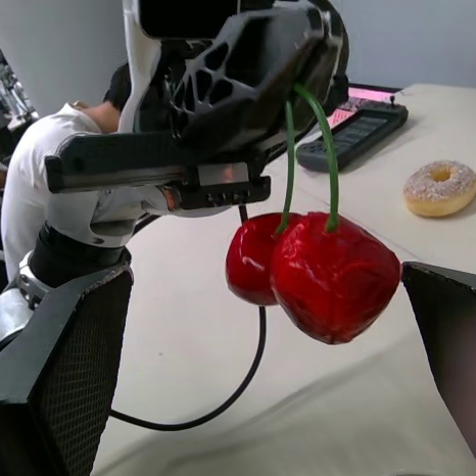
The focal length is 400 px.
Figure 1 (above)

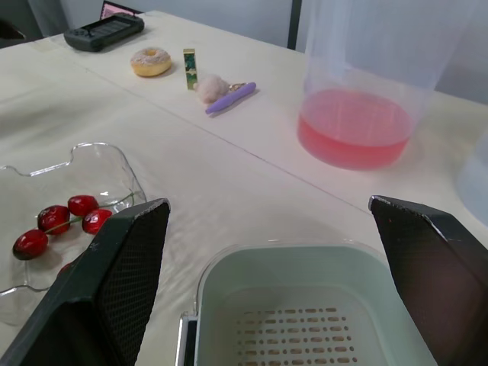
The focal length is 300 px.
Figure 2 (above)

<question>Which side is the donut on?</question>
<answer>left</answer>
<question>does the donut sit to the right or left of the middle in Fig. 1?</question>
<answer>right</answer>
